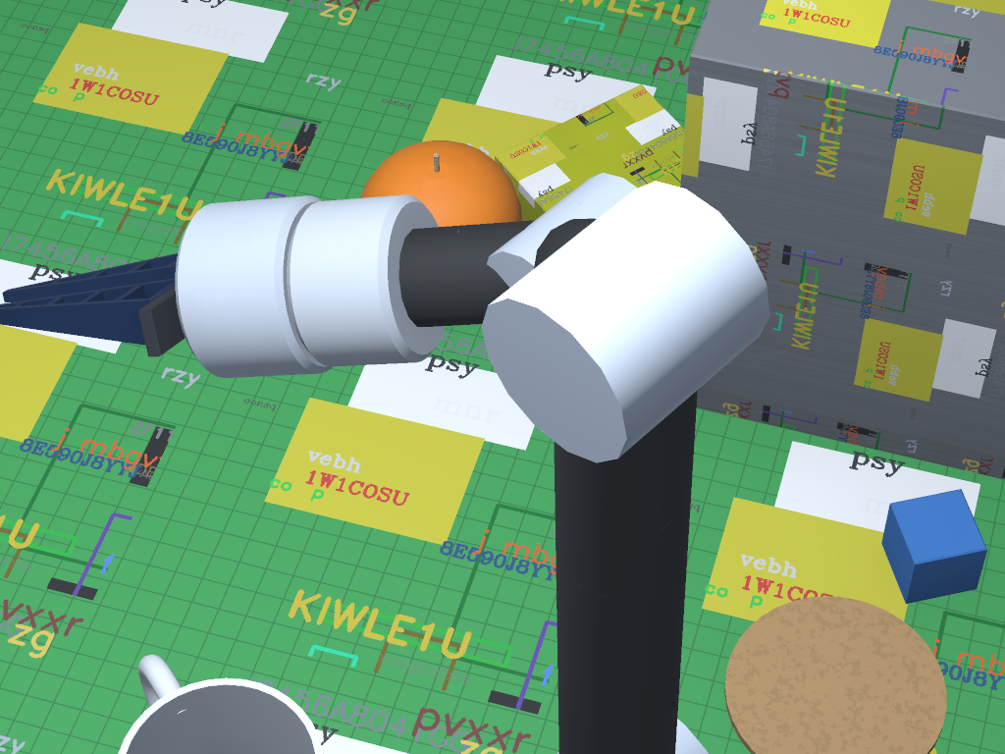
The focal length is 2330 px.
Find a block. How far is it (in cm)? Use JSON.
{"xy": [933, 546], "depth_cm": 99.8}
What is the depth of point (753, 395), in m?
1.065
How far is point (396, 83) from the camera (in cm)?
121.8
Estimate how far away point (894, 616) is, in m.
1.010
